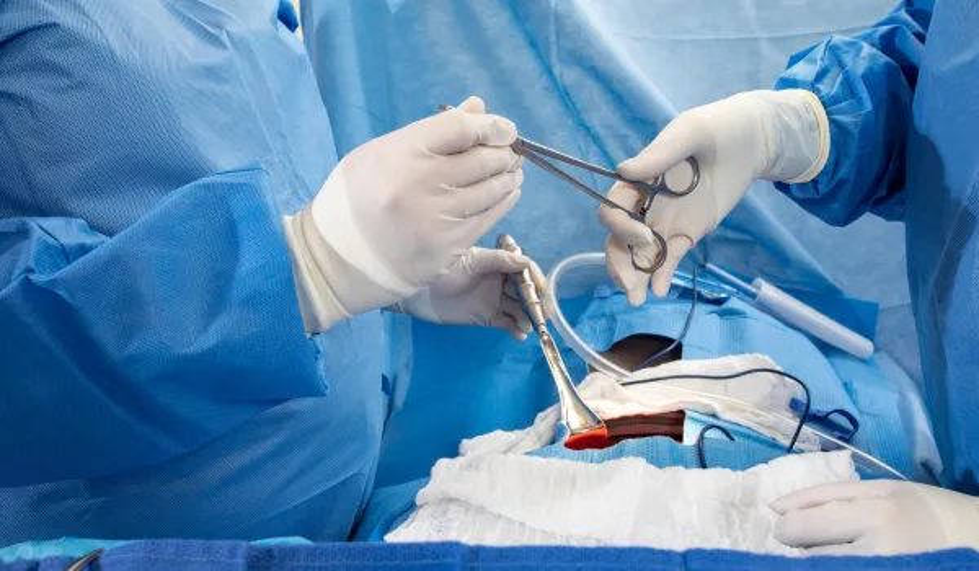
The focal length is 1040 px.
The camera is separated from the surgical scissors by 80.5 centimetres.
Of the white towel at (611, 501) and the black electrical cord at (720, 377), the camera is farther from the black electrical cord.
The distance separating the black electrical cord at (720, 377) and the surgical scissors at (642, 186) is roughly 19.9 centimetres.
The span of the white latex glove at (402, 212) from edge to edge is 9.9 centimetres.
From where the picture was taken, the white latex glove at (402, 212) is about 68.4 centimetres away.
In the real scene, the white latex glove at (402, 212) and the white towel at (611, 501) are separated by 23.6 centimetres, point to point.
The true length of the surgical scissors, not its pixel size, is 19.9 centimetres.
